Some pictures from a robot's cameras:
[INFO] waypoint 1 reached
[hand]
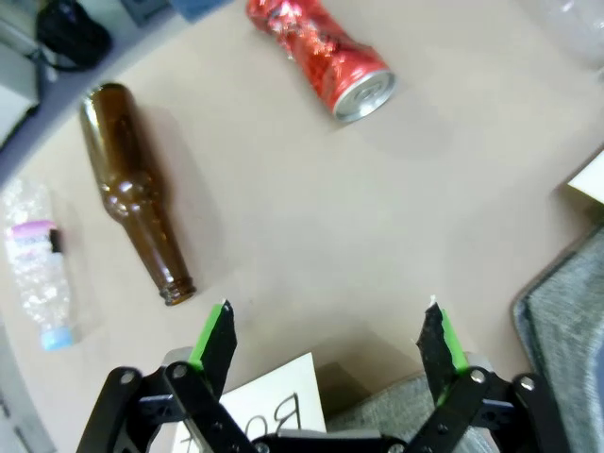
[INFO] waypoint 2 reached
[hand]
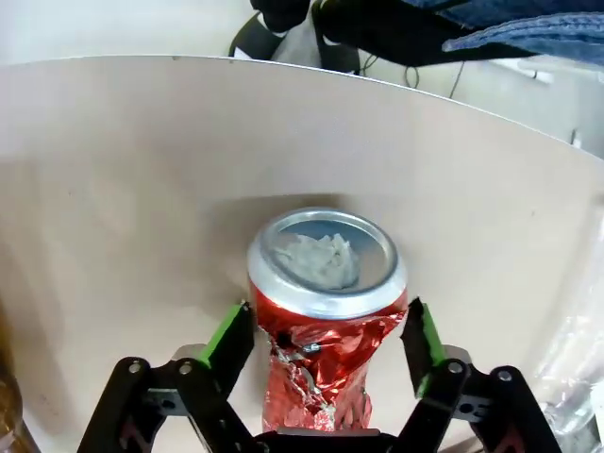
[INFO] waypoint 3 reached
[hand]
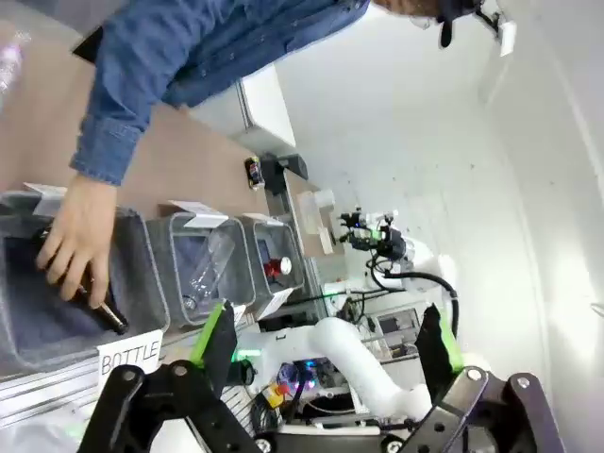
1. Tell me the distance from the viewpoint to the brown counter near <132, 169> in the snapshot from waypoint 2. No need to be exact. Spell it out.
Eleven centimetres
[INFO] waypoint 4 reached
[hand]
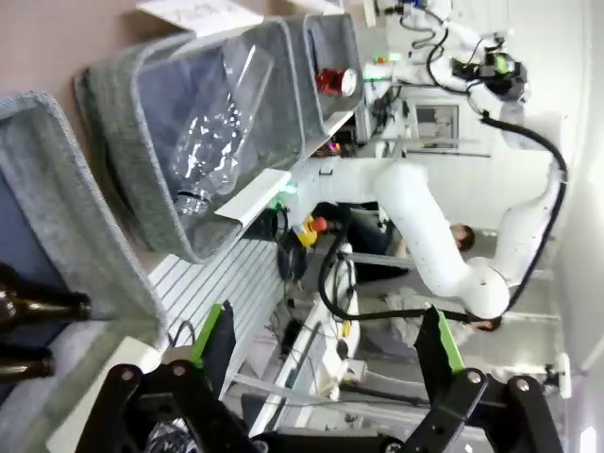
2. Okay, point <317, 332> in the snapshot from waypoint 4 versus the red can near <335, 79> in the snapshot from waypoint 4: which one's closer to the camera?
The red can near <335, 79> in the snapshot from waypoint 4
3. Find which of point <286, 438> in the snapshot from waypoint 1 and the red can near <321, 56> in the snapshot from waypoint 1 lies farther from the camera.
The red can near <321, 56> in the snapshot from waypoint 1
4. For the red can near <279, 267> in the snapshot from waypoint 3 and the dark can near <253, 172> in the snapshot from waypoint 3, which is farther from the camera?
The dark can
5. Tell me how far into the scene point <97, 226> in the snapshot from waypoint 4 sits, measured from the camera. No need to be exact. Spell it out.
Twenty-two centimetres
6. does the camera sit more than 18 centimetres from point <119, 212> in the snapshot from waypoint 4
Yep
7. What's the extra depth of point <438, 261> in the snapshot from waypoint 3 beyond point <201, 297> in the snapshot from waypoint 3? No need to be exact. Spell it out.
Twenty-two centimetres
